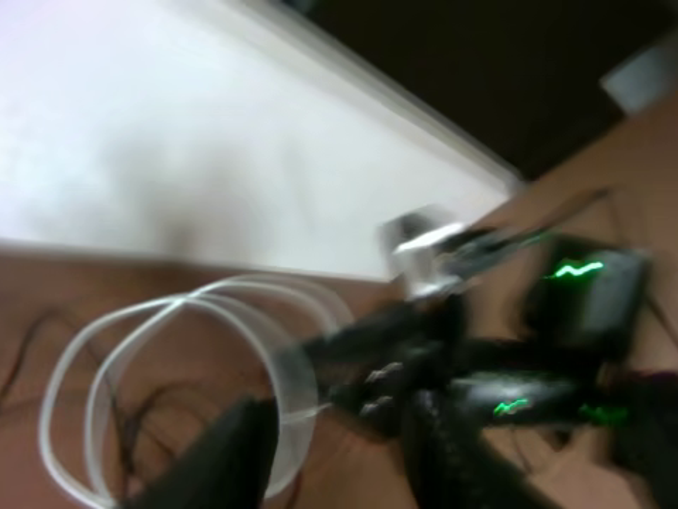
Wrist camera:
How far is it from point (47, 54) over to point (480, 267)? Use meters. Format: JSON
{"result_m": 0.366}
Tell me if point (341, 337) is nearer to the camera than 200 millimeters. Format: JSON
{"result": false}
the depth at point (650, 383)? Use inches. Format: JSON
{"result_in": 10.4}
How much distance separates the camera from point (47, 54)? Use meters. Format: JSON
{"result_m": 0.359}
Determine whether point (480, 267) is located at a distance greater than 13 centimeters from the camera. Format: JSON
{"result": true}
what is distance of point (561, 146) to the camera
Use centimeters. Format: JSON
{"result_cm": 94.9}
